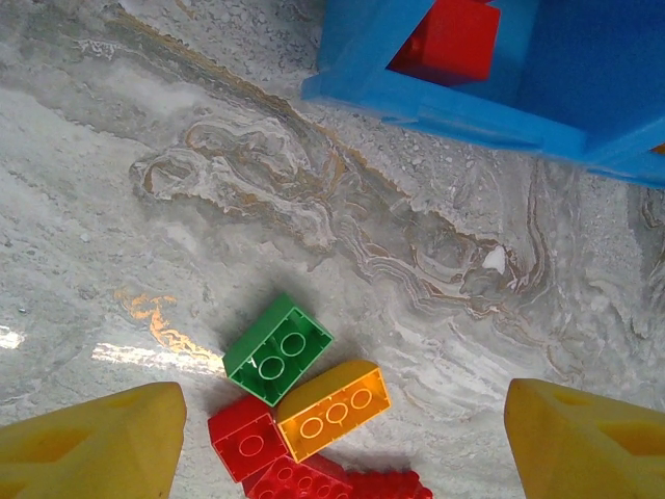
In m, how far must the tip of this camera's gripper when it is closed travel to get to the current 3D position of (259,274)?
0.129

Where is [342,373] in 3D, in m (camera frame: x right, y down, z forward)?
(0.003, 0.071, 0.235)

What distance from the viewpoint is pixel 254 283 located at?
213mm

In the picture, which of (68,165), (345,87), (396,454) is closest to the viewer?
(345,87)

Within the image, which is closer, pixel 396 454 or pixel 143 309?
pixel 143 309

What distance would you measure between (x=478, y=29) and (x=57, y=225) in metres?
0.206

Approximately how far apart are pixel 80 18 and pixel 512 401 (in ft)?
0.646

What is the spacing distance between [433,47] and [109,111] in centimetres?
14.2

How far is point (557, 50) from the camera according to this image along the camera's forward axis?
221 millimetres

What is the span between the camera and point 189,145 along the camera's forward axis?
18.4 centimetres

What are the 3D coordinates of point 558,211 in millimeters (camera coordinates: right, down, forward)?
(158, -28, 290)

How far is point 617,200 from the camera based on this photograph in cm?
31.4

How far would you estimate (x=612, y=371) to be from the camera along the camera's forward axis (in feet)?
1.232

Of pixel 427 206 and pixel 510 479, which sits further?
pixel 510 479

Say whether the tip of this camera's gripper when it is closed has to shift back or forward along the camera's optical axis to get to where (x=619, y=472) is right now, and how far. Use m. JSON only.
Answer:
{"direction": "back", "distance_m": 0.037}

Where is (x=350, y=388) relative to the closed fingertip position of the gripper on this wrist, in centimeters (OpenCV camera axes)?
(0.6, 4.4, 14.1)

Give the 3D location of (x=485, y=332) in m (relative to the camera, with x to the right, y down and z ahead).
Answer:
(0.107, 0.059, 0.293)

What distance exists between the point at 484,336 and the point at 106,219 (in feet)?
0.819

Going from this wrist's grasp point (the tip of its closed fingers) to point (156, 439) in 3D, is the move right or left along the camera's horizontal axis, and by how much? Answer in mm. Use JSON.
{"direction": "left", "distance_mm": 37}

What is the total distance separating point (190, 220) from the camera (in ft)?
0.631

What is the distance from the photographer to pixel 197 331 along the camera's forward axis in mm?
208

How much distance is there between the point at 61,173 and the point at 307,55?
12.0cm

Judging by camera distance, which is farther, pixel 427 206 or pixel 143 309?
pixel 427 206

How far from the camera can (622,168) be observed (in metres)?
0.220

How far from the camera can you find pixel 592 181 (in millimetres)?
297

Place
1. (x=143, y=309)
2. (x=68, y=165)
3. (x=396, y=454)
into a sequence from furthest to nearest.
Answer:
(x=396, y=454), (x=143, y=309), (x=68, y=165)

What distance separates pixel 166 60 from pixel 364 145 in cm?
10.1
